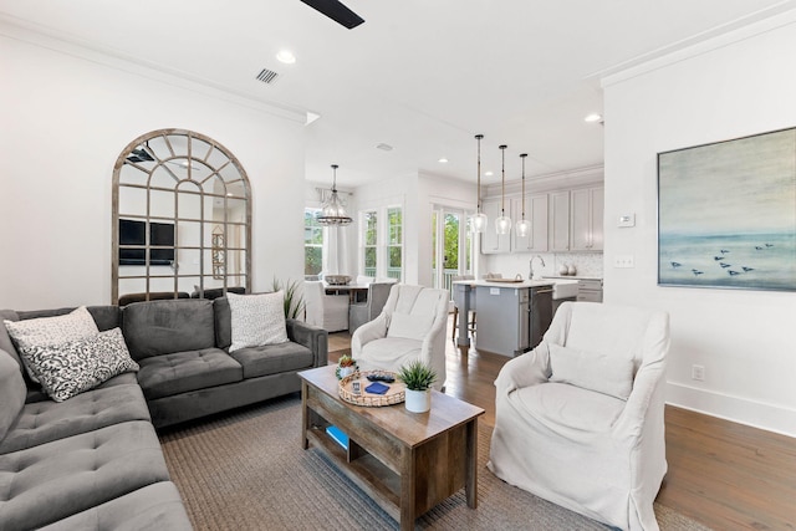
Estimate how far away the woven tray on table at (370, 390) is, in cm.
191.0
